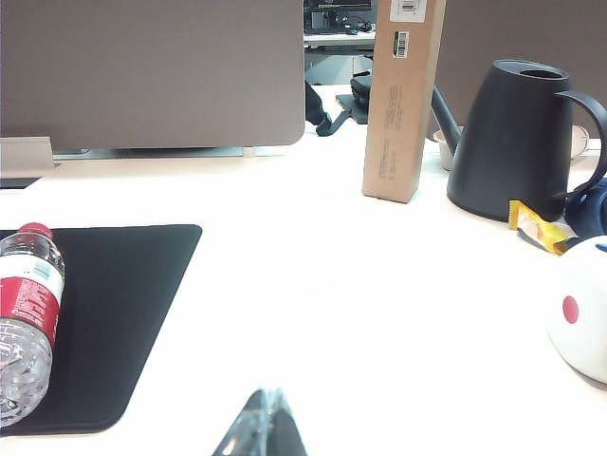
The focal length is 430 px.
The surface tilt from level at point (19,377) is 78°.
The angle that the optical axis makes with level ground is 27°.
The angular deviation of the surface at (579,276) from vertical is 7°.
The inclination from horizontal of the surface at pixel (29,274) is 31°.
